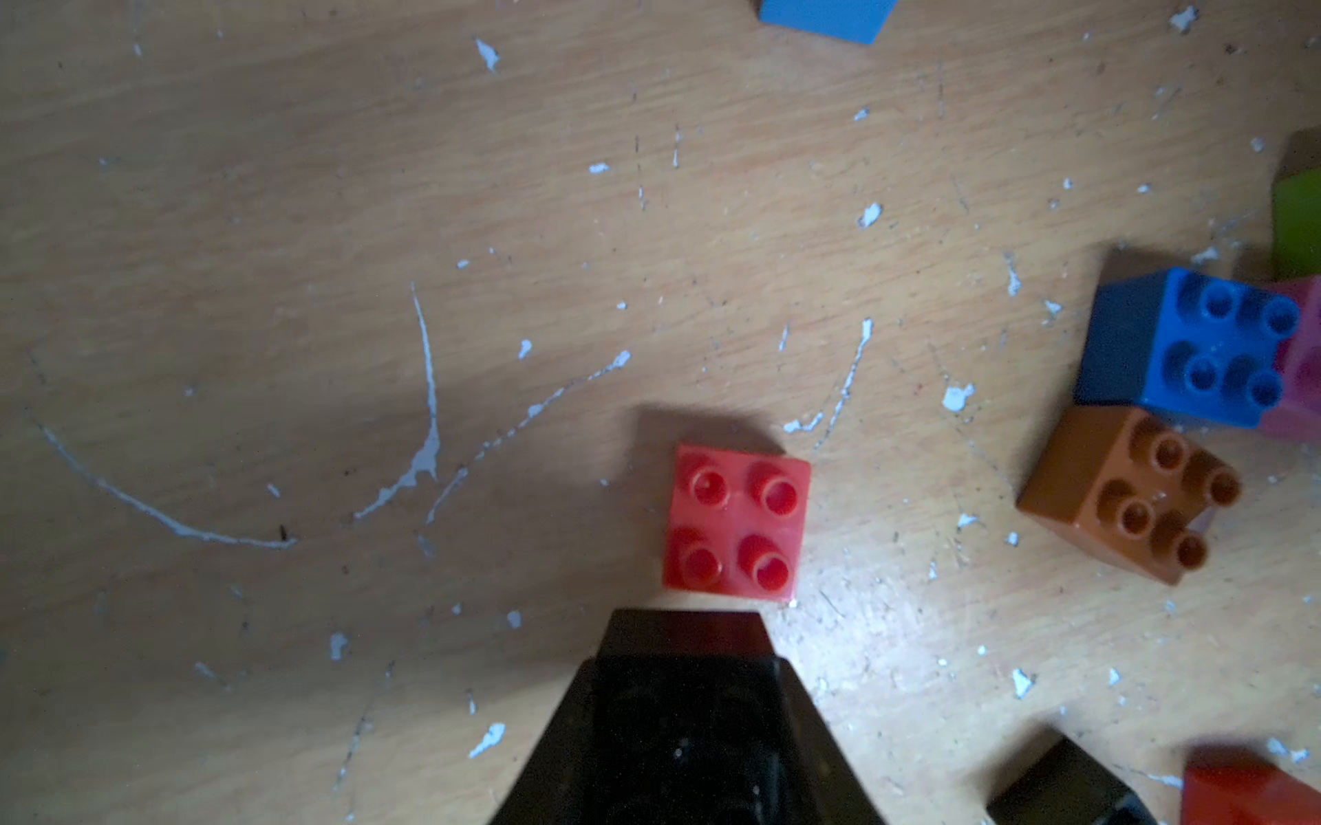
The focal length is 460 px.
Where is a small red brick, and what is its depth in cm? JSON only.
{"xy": [735, 520], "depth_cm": 10.8}
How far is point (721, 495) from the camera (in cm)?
10.5
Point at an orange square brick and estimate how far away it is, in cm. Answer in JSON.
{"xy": [1121, 492], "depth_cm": 11.3}
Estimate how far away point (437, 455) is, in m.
0.12
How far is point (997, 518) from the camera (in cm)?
13.2
